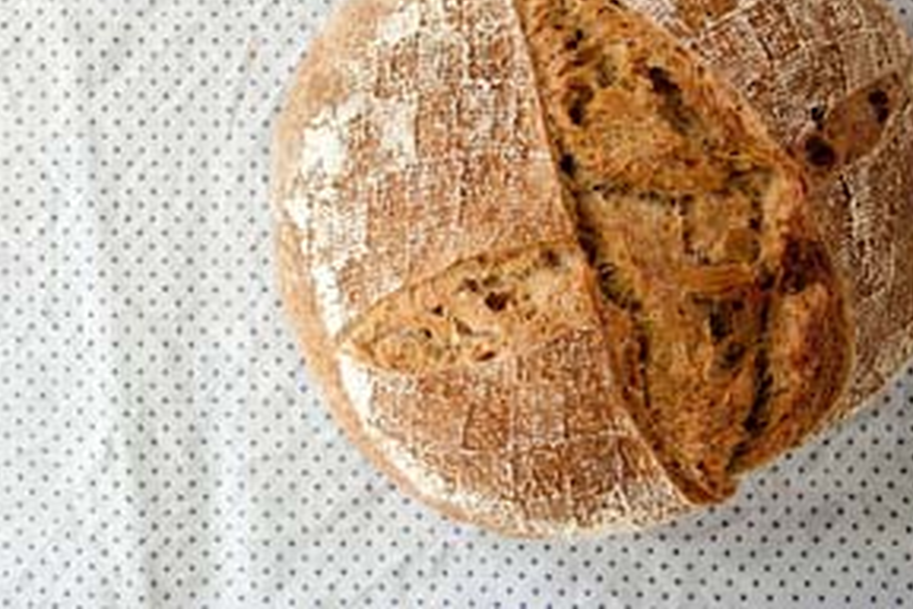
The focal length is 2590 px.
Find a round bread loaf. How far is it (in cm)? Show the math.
Pixel: (610, 195)
Endpoints: (331, 398), (882, 4)
Apparent span = sqrt((882 - 331)^2 + (398 - 4)^2) = 677 px
Real span ≈ 20.5 cm
Depth = focal length * real span / apparent span = 2590 * 20.5 / 677 = 78.4 cm
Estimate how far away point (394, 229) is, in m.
0.79
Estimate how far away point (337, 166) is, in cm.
80.4
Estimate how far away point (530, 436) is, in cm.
78.7
